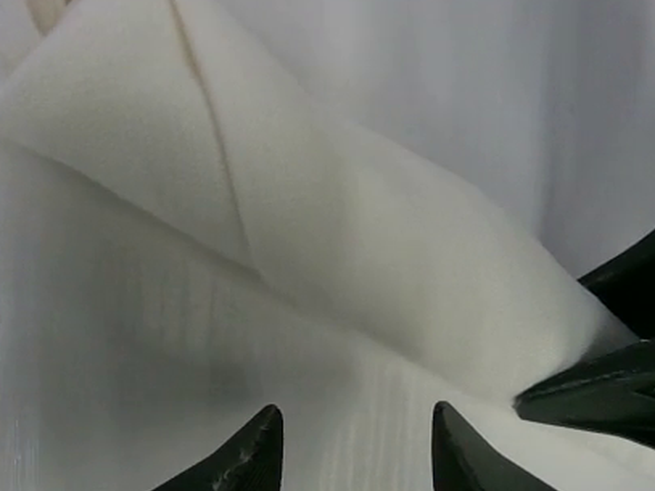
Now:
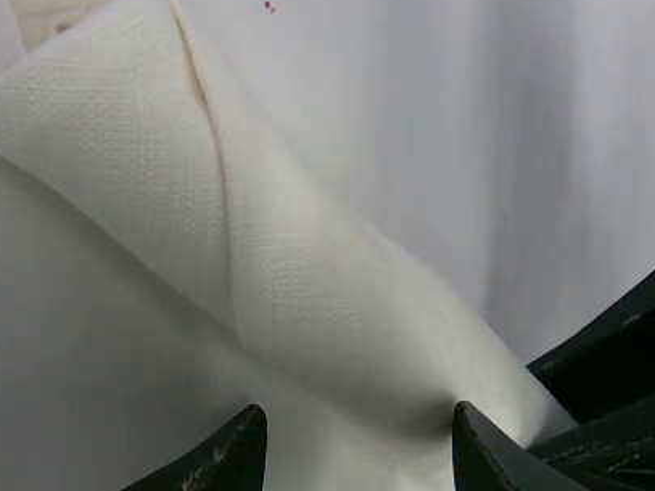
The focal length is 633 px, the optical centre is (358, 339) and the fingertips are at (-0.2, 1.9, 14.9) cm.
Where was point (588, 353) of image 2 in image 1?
[644, 266]
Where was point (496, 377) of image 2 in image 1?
[540, 298]
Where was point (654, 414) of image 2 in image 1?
out of view
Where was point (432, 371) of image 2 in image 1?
[461, 308]
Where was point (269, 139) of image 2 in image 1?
[272, 92]
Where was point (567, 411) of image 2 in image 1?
[623, 323]
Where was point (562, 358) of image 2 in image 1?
[617, 271]
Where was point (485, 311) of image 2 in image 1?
[539, 216]
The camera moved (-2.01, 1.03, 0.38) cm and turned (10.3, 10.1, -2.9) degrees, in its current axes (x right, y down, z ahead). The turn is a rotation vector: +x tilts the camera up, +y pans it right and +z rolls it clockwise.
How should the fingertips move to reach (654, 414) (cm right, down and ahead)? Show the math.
Same point in image 1: out of view, so can't triangulate
Depth by eye: about 14.4 cm
Right of the camera = (x - centre x) * depth / focal length = (654 - 358) * 14.4 / 633 = 6.7 cm
Down from the camera = (y - centre y) * depth / focal length = (414 - 339) * 14.4 / 633 = 1.7 cm
Offset = (right, down, depth) - fingertips = (6.7, 1.7, 14.4) - (-0.2, 1.9, 14.9) = (6.9, -0.2, -0.5) cm
Would the fingertips close on that exact spot? no
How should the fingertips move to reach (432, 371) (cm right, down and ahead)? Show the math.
Same point in image 1: (461, 308)
Lens distortion: small
Without the rotation = (461, 308) rotated by (-10.3, -10.1, 2.9) degrees = (347, 425)
Parallax in x = 347 - 432 = -85 px
Pixels from centre = 347 - 358 = -11 px
Depth = (focal length * move right - pixels from centre * move ahead) / parallax = (633 * (-2.01) - (-11) * 0.38) / (-85) = (-1272.33 - (-4.18)) / (-85) = -1268.15 / (-85) = 14.9 cm
Right of the camera = (x - centre x) * depth / focal length = (432 - 358) * 14.9 / 633 = 1.7 cm
Down from the camera = (y - centre y) * depth / focal length = (371 - 339) * 14.9 / 633 = 0.8 cm
Offset = (right, down, depth) - fingertips = (1.7, 0.8, 14.9) - (-0.2, 1.9, 14.9) = (1.9, -1.1, 0.0) cm
Would the fingertips close on that exact spot? maybe
